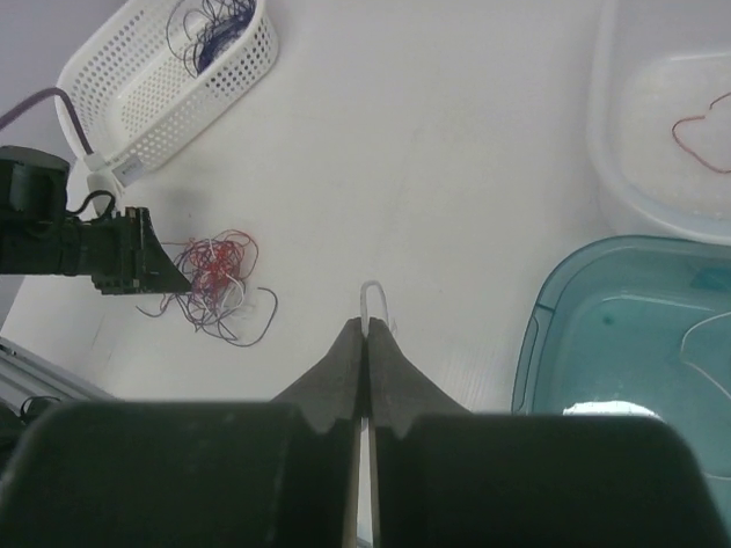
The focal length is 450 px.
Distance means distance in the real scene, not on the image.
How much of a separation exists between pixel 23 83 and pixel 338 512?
0.952 meters

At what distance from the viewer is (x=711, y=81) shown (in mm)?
461

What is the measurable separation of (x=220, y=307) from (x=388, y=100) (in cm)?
35.4

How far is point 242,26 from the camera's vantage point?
27.85 inches

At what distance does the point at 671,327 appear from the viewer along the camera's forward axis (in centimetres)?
41.7

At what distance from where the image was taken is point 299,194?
604 millimetres

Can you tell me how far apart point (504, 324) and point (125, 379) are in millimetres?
512

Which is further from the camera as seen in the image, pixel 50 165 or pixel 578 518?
pixel 50 165

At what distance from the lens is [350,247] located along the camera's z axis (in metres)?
0.559

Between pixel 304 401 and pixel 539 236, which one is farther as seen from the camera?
pixel 539 236

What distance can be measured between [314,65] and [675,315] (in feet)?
1.816

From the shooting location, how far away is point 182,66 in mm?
743

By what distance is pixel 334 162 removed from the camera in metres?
0.598

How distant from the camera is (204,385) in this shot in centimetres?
57.8

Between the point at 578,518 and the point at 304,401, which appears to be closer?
the point at 578,518

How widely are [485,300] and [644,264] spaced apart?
15.5 cm

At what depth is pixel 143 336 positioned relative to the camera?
2.070ft

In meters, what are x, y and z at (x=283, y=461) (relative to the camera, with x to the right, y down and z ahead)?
(-0.006, 0.014, 0.033)

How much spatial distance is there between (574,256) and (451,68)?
12.77 inches

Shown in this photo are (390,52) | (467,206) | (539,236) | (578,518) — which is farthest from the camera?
(390,52)

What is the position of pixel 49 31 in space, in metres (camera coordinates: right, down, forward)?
(-0.537, -0.411, 0.763)

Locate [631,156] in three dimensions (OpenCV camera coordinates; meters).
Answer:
(0.279, -0.123, 0.466)

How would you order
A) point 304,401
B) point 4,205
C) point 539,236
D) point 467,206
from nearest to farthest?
point 304,401 → point 4,205 → point 539,236 → point 467,206
